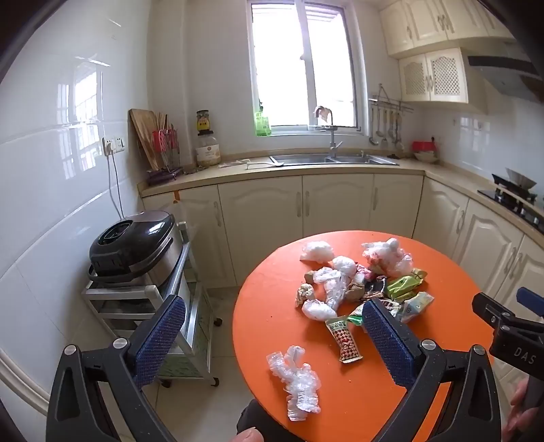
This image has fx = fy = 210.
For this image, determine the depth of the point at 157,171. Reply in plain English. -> In this image, the depth of the point at 157,171 is roughly 1257 mm.
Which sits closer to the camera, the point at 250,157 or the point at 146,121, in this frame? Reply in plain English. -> Between the point at 146,121 and the point at 250,157, the nearer to the camera turns out to be the point at 146,121.
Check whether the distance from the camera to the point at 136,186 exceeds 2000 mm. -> no
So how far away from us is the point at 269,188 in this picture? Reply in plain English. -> In this image, the depth of the point at 269,188 is roughly 1180 mm.
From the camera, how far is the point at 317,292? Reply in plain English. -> The point at 317,292 appears at a camera distance of 506 mm.
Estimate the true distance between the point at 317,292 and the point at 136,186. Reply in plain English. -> The point at 317,292 and the point at 136,186 are 1272 mm apart.
